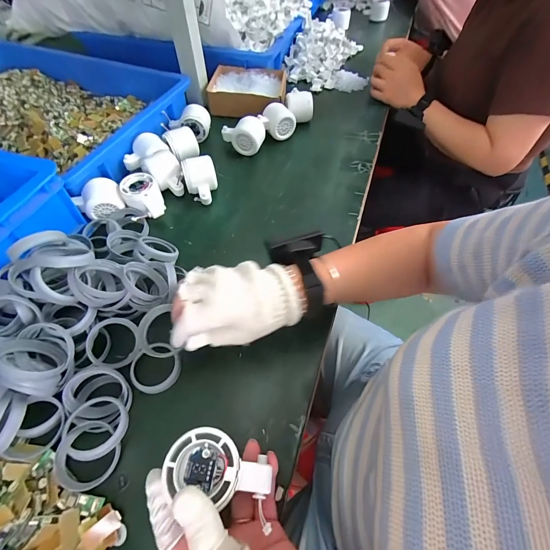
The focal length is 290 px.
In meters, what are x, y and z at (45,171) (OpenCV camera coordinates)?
(-0.299, -0.135, 0.381)

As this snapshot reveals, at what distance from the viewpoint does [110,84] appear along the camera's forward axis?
0.708m

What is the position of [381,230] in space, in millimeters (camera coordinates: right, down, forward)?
(301, -126, 830)

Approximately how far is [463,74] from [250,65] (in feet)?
1.703

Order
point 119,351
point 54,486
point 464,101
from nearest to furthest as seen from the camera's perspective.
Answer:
point 54,486 < point 119,351 < point 464,101

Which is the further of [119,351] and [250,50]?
[250,50]

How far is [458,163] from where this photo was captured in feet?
2.490

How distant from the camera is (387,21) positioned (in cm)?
114.5

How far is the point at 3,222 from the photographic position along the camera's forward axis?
0.353 m

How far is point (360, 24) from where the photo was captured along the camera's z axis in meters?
1.134

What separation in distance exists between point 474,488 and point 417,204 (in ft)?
2.411

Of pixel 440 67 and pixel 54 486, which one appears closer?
pixel 54 486

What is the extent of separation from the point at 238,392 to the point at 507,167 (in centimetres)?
76.5

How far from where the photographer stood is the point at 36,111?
0.610m

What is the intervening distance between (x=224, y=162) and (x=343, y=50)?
629mm

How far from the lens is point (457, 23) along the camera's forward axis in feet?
3.912

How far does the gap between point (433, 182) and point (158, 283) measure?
29.24 inches

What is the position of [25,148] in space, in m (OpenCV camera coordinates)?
(-0.483, -0.244, 0.567)

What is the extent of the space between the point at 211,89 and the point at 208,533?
2.562 ft

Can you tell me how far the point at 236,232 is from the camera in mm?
482

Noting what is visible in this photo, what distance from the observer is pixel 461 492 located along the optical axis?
195 mm

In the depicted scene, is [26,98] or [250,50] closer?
[26,98]

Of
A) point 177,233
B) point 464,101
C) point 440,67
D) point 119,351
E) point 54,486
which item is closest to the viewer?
point 54,486
